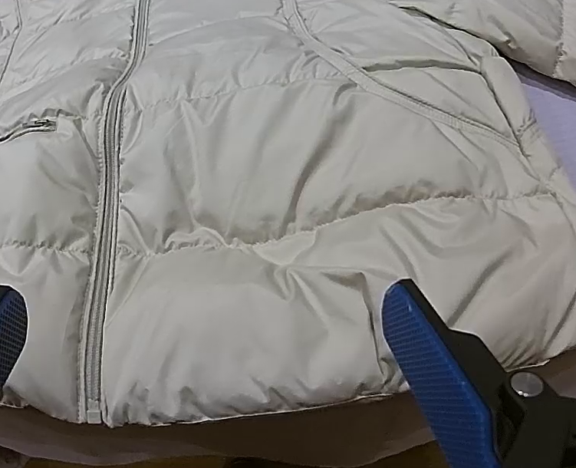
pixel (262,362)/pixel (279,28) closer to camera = Pixel (262,362).
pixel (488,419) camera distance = 83 millimeters.
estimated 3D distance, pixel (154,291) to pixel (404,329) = 144 millimeters.
